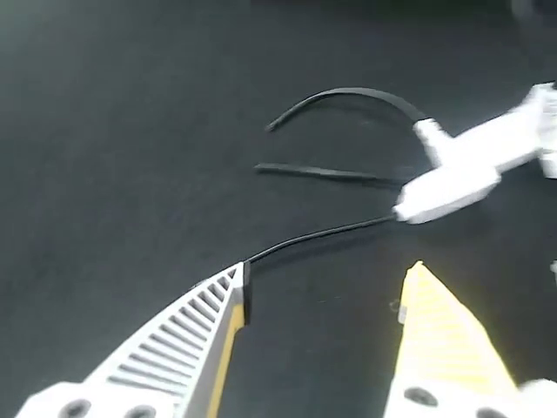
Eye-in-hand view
What distance separates the white fitting at (452, 178) from the camera (millimetres)? A rough figure will do.
about 220 millimeters
Distance from camera: which is greater, point (214, 206) or point (180, 33)?
point (180, 33)
From the camera, how far is point (16, 372) (millimetres)? A rough figure will do.
about 201 millimeters
whats closer to the camera point (419, 47) or point (342, 336)
point (342, 336)
600 millimeters — is point (247, 213) closer than that to the camera? Write 1 for yes and 0 for no.
1
